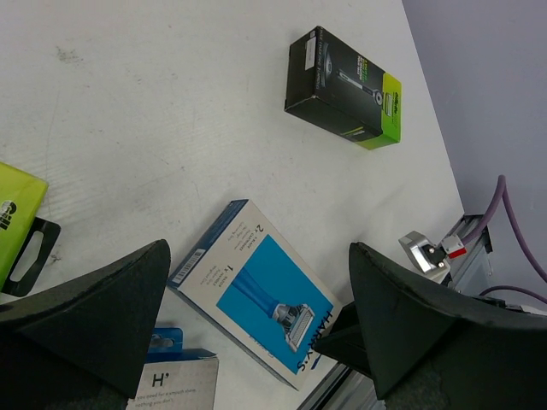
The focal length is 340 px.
Could you check if point [132, 32] is closer to the camera than 22 centimetres? Return JSON.
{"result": false}

Could you check if point [491, 148] is closer to the camera than 120 centimetres? Return JSON.
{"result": true}

Could you check if point [48, 389] is closer to the camera than 10 centimetres? Return JSON.
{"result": true}

Could you check if point [129, 233] is closer to the camera than 72 centimetres? Return JSON.
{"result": true}

Could you check if point [188, 360] is closer to the camera than 13 centimetres? Return JSON.
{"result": false}

Could you check if point [84, 279] is closer to the camera than 13 centimetres? Return JSON.
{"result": true}

